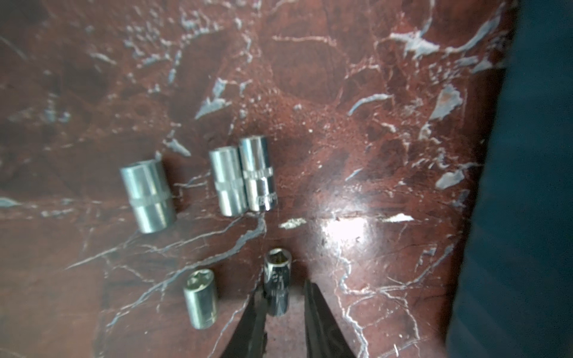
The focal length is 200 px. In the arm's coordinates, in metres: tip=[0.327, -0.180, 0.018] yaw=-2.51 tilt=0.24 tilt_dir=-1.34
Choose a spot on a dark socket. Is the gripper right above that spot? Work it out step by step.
Dark socket: pixel (277, 285)
Spot straight below the gripper: (286, 292)
Error right in the picture ≈ -0.005 m
Error up in the picture ≈ 0.009 m
Picture right, in the arm's axes = (cos(yaw), sin(yaw)) = (cos(-2.51), sin(-2.51)) = (-0.807, -0.590)
Picture up, in the arm's axes = (-sin(yaw), cos(yaw)) = (0.590, -0.807)
Move = error right × picture right + error up × picture up = -0.005 × (-0.807, -0.590) + 0.009 × (0.590, -0.807) = (0.009, -0.004) m
Goal = tip + move = (0.327, -0.180) + (0.009, -0.004) = (0.336, -0.184) m
Distance to move = √(0.009² + (-0.004)²) = 0.010 m
Lined up (within 0.02 m)? 0.010 < 0.02, so yes
